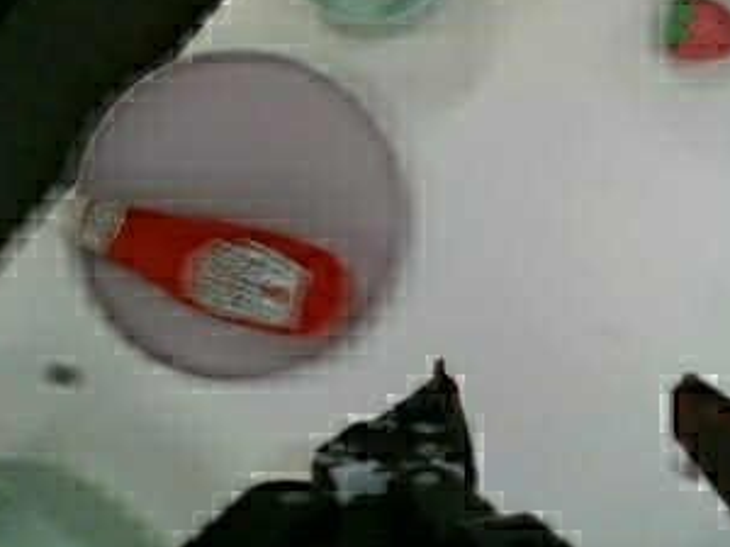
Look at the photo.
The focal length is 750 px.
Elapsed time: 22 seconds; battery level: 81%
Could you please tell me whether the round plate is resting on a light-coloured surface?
Yes, the round plate is on a light-coloured surface.
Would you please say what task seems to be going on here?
A gripper seems to be moving objects on a table, perhaps placing a ketchup bottle on a plate or picking it up.
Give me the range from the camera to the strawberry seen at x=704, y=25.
0.460m.
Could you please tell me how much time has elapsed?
22 seconds
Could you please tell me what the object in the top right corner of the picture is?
It is a red strawberry with a green top, possibly a toy.
